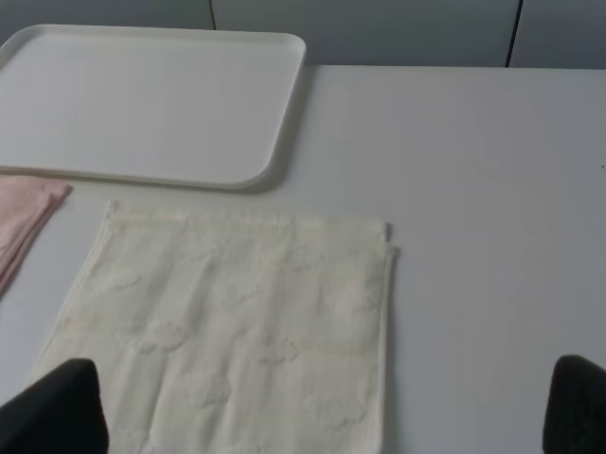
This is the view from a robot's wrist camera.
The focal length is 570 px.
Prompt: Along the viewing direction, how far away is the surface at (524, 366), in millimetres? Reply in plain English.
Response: I'd say 375 mm.

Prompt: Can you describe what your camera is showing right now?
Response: I see a pale table with a cream cloth laid on it, a white tray behind it, part of a pink cloth at the left edge, and dark gripper fingers in the lower corners.

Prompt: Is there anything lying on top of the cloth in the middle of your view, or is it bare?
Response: It is bare, with nothing lying on it.

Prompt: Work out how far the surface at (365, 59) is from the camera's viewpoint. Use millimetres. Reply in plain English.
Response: It's 697 mm away.

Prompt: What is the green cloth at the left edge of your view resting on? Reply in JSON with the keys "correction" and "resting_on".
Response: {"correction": "The cloth at the left edge is pink, not green.", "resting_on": "the table"}

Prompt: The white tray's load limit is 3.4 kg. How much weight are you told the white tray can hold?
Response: 3.4 kg

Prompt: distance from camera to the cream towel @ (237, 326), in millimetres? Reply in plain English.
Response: The depth is 408 mm.

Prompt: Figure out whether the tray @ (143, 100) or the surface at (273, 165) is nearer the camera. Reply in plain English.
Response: The surface at (273, 165) is the nearer one.

